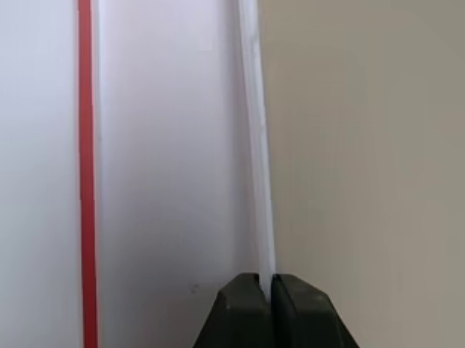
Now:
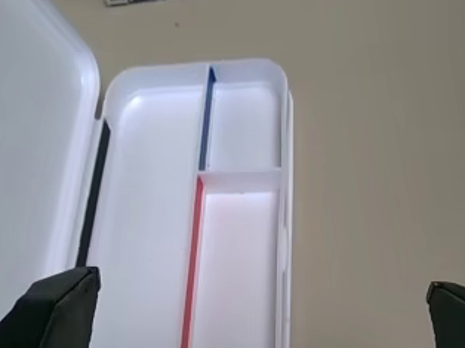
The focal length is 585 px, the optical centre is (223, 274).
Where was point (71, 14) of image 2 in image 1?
out of view
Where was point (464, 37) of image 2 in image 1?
out of view
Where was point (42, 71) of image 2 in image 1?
out of view
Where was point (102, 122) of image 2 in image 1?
out of view
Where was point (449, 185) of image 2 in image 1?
out of view
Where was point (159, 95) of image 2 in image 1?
out of view
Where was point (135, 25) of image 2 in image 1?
out of view
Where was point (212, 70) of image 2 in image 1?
out of view
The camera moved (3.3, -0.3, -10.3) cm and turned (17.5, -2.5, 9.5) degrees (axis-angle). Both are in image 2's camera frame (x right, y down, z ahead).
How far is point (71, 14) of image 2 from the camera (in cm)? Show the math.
Match in image 1: out of view, so can't triangulate
Depth by eye ≈ 32.7 cm
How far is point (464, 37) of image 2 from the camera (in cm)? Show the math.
Match in image 1: out of view, so can't triangulate
Depth by eye ≈ 27.0 cm
